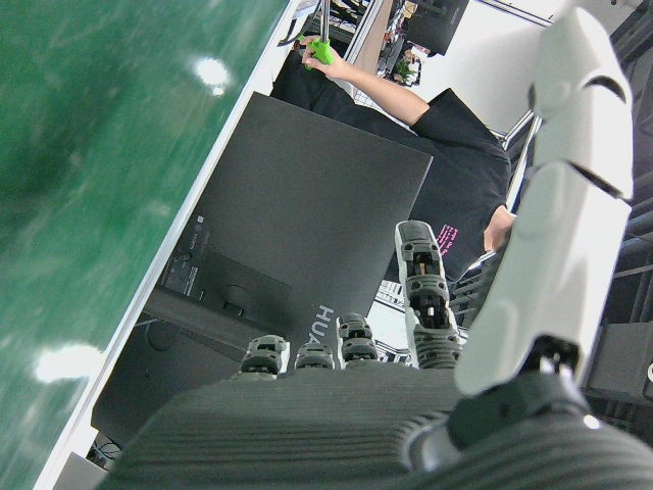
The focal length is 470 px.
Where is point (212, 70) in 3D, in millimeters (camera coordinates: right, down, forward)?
(-46, -72, 191)

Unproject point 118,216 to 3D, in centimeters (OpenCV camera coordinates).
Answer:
(-7.3, -1.1, 16.5)

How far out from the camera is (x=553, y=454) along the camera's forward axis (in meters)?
0.063

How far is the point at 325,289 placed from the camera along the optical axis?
58.9 cm

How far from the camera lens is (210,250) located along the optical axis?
621mm

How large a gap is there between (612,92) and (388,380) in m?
0.066

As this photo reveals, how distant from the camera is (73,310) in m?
0.164

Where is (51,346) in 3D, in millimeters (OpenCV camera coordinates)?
(-94, 33, 160)

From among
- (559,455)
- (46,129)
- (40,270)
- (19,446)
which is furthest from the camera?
(19,446)

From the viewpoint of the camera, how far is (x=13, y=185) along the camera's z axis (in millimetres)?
101

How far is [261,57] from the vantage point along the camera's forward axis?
0.260 m

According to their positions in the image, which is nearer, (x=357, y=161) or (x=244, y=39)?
(x=244, y=39)

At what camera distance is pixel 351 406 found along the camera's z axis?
0.085 meters

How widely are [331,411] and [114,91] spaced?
99 mm

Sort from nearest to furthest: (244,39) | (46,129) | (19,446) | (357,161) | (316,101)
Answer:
(46,129), (19,446), (244,39), (357,161), (316,101)

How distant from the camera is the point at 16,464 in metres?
0.177

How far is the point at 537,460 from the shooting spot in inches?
2.49

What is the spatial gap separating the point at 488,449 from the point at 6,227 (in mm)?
108

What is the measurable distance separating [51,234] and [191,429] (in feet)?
0.252

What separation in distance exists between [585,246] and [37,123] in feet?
0.352

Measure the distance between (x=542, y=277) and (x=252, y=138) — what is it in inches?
22.11

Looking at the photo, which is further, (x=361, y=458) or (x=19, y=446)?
(x=19, y=446)
